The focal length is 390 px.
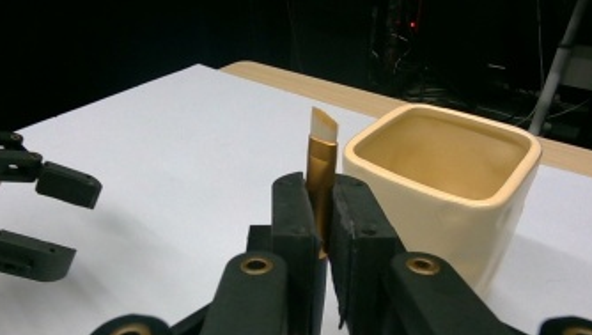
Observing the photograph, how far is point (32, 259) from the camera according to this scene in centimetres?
20.0

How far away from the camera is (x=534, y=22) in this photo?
1.628 metres

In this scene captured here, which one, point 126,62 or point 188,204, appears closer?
point 188,204

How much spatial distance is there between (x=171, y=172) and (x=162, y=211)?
0.062m

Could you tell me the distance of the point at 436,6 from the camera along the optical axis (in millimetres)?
1879

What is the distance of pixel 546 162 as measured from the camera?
416 mm

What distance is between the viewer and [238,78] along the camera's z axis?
0.599 m

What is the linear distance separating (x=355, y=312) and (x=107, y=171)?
0.389 m

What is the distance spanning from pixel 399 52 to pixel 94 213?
6.162 ft

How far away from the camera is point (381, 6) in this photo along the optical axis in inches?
69.92

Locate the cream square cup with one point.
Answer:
(449,190)

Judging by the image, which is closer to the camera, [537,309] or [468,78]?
[537,309]

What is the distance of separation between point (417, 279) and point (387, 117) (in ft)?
0.576

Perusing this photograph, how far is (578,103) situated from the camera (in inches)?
62.12

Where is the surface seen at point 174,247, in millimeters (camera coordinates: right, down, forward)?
(-98, 64, 305)

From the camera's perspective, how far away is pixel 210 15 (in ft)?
4.772

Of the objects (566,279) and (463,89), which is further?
(463,89)

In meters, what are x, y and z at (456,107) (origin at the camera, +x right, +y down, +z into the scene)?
(0.774, -0.290, 1.898)
